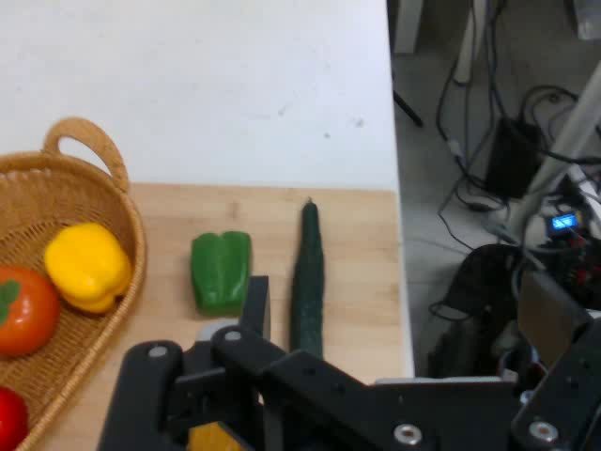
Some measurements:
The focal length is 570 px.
Input: In terms of depth, which comes first from the camera: pixel (493,234) or the cucumber?
Output: The cucumber
Input: Where in the image do you see the basket, and how far from the camera (in cm)?
Output: (28,225), 63.0 cm
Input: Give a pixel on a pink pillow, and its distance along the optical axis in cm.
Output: Not in view
